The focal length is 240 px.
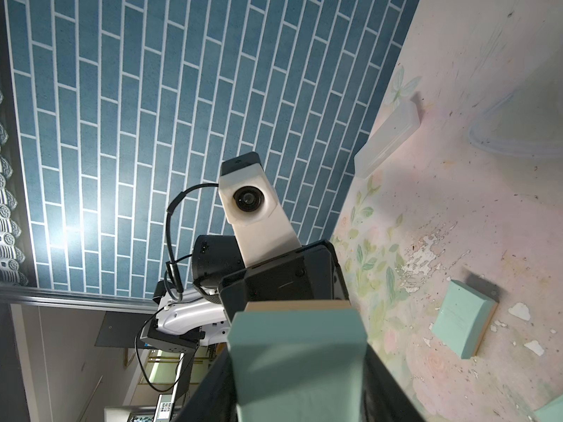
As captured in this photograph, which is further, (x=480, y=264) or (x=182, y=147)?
(x=182, y=147)

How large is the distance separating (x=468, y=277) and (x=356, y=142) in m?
0.46

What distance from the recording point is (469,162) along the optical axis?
1.175ft

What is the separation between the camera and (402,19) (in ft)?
1.91

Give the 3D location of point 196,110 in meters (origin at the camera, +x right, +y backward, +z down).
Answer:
(-0.210, -0.606, -0.231)

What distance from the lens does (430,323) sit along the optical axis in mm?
367

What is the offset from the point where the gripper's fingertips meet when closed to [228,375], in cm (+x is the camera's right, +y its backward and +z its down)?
(-2.2, 1.6, -0.3)

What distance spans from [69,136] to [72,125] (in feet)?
0.08

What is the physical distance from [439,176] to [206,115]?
21.12 inches

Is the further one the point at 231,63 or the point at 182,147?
the point at 182,147

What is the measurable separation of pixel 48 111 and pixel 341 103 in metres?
0.70

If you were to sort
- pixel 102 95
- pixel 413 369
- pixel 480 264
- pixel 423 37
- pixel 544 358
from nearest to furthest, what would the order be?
pixel 544 358
pixel 480 264
pixel 413 369
pixel 423 37
pixel 102 95

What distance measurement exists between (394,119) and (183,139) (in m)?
0.51

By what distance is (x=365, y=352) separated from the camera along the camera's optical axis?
0.260ft

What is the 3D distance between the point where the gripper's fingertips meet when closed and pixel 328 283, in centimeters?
8.1

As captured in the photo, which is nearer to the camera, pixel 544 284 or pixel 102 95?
pixel 544 284

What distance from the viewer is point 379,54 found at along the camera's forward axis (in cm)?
61.0

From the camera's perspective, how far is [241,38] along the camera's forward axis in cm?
56.1

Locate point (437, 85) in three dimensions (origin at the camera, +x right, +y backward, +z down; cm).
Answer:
(30.0, -45.0, -22.4)

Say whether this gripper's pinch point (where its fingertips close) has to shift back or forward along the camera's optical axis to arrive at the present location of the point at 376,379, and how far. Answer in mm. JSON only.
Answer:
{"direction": "back", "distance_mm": 21}

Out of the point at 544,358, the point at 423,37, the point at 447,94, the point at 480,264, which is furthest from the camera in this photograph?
the point at 423,37

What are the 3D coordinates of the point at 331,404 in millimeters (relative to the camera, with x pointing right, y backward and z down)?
(18, -83, 65)

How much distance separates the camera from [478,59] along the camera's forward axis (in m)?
0.38

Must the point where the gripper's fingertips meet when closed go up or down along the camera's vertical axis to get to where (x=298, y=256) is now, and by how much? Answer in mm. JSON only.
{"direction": "up", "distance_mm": 23}

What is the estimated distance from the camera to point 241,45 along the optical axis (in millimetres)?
566

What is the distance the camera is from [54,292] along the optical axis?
0.73 m

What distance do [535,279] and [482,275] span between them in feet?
0.19
